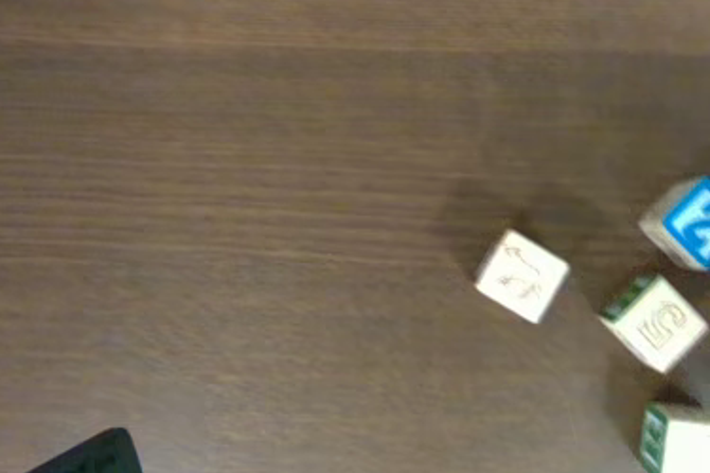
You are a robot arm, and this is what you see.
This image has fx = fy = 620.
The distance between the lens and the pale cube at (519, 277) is 268 mm.
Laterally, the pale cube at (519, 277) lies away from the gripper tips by 32 mm right.
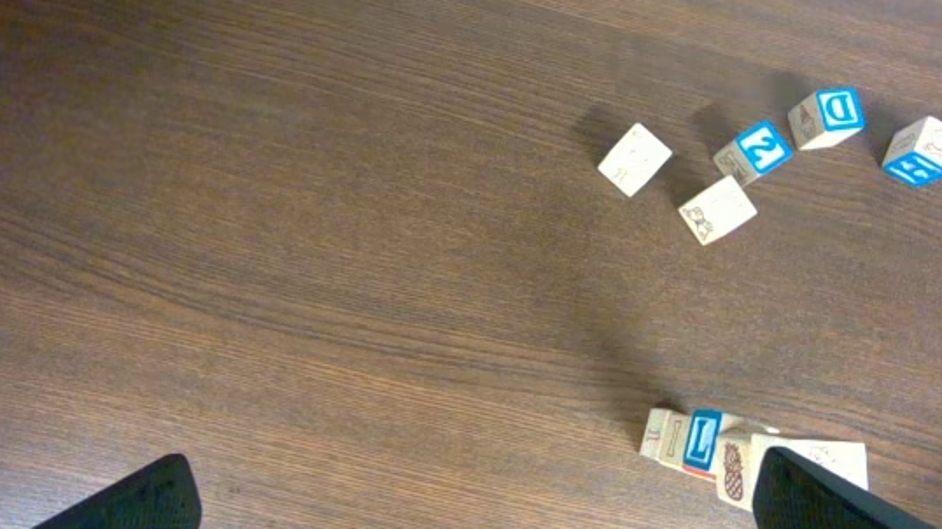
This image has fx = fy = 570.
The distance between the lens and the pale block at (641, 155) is 365 mm.
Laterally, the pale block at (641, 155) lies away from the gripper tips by 103 mm right.
